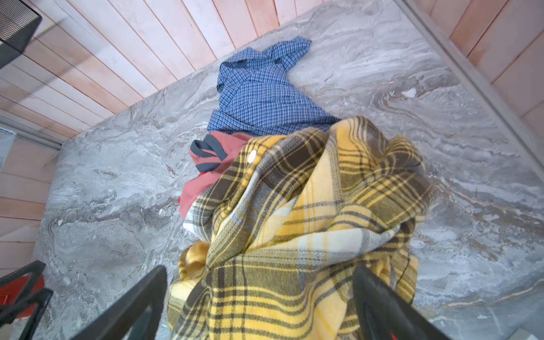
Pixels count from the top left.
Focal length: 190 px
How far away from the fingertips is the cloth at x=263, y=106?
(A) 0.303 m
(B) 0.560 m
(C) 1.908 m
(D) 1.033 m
A
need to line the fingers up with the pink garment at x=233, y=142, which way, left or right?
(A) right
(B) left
B
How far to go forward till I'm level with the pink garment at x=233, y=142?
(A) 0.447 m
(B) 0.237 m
B
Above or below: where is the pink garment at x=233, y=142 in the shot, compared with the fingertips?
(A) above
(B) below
A
